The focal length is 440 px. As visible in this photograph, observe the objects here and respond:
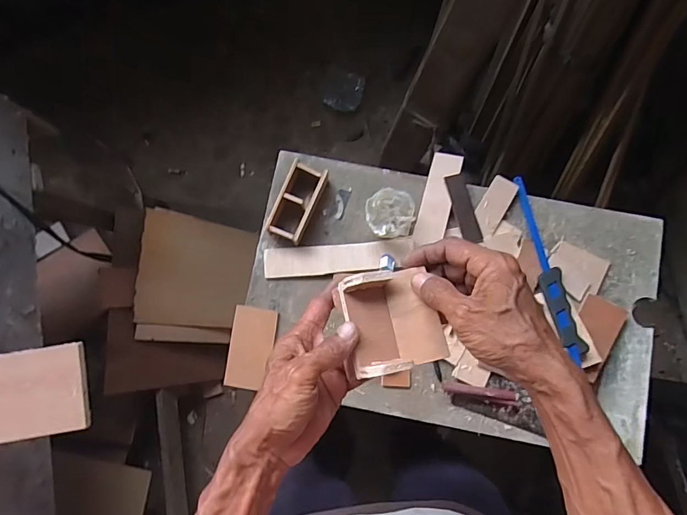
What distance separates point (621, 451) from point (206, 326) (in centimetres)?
93.3

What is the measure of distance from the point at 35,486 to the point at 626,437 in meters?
0.793

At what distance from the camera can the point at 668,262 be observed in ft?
3.652

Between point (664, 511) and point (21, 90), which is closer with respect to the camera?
point (664, 511)

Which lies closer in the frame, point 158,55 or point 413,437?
point 413,437

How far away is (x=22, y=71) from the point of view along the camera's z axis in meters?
1.483

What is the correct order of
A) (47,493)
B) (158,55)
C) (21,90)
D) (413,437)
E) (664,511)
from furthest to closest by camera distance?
1. (21,90)
2. (158,55)
3. (413,437)
4. (47,493)
5. (664,511)

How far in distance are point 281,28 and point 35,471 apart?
1195mm

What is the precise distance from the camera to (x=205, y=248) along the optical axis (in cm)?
106.5

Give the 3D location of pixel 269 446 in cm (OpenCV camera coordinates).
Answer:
(-5.4, 13.7, 32.0)

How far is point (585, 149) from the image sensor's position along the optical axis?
0.954 metres

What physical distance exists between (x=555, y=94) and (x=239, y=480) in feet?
2.920

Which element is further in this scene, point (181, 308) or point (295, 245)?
point (181, 308)

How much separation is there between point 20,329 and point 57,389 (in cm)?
22.5

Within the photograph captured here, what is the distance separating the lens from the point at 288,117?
131.1cm

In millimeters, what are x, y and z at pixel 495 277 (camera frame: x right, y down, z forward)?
(110, 14, 320)

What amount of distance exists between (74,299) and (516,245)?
1.067 metres

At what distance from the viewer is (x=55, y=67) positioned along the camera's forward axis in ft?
4.907

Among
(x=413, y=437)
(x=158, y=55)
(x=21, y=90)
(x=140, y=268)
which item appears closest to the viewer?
(x=140, y=268)

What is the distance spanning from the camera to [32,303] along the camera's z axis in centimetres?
63.9

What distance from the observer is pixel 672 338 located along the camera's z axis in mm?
1134

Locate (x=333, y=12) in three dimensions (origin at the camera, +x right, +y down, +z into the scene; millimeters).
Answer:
(-29, -703, 1267)

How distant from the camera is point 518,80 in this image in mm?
903
